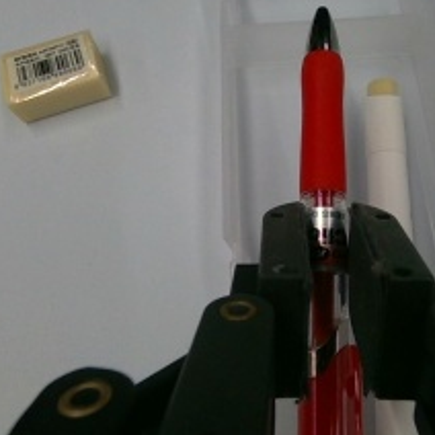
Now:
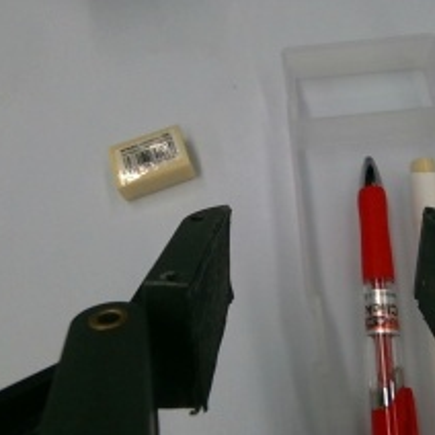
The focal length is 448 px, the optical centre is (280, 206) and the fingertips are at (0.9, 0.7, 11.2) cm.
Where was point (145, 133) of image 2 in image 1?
[47, 39]
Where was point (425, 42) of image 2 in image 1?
out of view
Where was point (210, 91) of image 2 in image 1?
out of view
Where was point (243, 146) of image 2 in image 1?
[171, 61]
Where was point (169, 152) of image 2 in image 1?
[75, 63]
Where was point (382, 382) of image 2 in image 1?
[316, 342]
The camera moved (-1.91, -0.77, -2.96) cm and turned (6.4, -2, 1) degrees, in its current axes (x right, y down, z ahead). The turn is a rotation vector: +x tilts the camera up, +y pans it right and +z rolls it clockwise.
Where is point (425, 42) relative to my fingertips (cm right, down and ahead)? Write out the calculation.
Match in image 1: out of view, so can't triangulate
Estimated depth ≈ 21.1 cm
Right of the camera = (x - centre x) · depth / focal length = (425 - 280) · 21.1 / 448 = 6.8 cm
Down from the camera = (y - centre y) · depth / focal length = (42 - 206) · 21.1 / 448 = -7.7 cm
Offset = (right, down, depth) - fingertips = (6.8, -7.7, 21.1) - (0.9, 0.7, 11.2) = (5.9, -8.4, 9.9) cm
Between the fingers? no
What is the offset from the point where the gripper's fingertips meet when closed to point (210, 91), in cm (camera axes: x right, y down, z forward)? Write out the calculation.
Match in image 1: out of view, so can't triangulate
Estimated depth ≈ 22.1 cm
Right of the camera = (x - centre x) · depth / focal length = (210 - 280) · 22.1 / 448 = -3.5 cm
Down from the camera = (y - centre y) · depth / focal length = (91 - 206) · 22.1 / 448 = -5.7 cm
Offset = (right, down, depth) - fingertips = (-3.5, -5.7, 22.1) - (0.9, 0.7, 11.2) = (-4.4, -6.4, 10.9) cm
Between the fingers? no
